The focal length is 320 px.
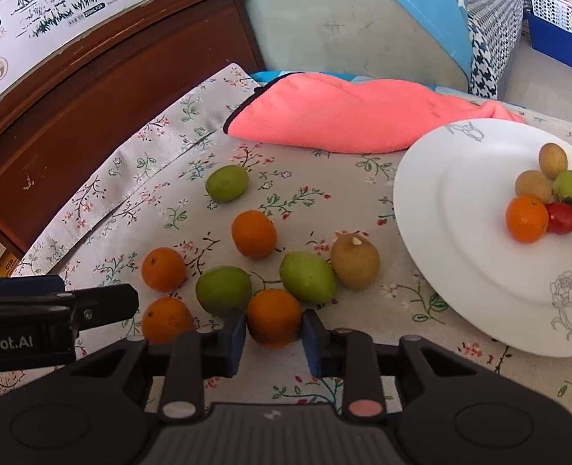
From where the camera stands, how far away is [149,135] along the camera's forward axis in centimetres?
34.0

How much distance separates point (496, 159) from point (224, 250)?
22.9 cm

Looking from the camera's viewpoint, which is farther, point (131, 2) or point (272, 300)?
point (131, 2)

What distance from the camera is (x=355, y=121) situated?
26.1cm

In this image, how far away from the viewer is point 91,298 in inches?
5.14

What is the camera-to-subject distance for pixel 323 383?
14.9cm

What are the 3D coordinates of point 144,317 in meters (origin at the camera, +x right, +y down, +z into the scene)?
(-0.086, 0.051, 0.175)

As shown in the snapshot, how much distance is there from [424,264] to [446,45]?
28.5 cm

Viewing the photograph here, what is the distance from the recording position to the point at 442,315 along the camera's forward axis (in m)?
0.153

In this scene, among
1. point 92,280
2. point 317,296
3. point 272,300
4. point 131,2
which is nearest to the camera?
point 272,300

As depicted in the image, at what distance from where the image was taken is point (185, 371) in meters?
0.069

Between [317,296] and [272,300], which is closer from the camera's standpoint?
[272,300]

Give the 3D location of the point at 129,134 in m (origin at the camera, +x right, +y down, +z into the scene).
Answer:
(-0.192, -0.123, 0.345)

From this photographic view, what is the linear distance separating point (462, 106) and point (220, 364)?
11.71 inches

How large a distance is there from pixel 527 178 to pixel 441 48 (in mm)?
219

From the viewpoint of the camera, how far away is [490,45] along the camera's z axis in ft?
1.455

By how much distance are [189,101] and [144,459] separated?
0.401 metres

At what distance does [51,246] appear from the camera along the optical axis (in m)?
0.270

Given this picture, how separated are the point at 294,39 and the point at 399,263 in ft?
1.269

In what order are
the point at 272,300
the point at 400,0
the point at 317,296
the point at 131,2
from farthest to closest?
the point at 131,2, the point at 400,0, the point at 317,296, the point at 272,300

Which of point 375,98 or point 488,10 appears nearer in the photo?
point 375,98

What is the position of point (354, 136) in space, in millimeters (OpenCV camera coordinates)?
(59, -82, 260)

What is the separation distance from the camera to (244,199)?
0.851 ft
